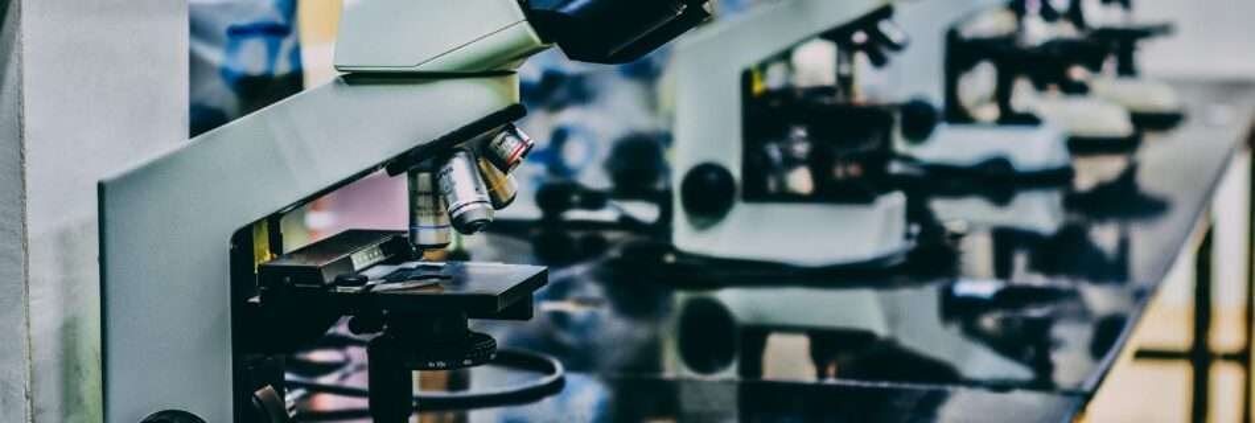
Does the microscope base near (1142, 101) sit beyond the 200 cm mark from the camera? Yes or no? Yes.
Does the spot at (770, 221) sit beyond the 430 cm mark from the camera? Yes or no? No.
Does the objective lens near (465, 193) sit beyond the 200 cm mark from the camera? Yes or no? No.
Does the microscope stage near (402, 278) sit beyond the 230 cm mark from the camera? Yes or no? No.
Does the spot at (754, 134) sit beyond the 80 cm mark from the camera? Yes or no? Yes.
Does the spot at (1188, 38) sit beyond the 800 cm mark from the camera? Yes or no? No.
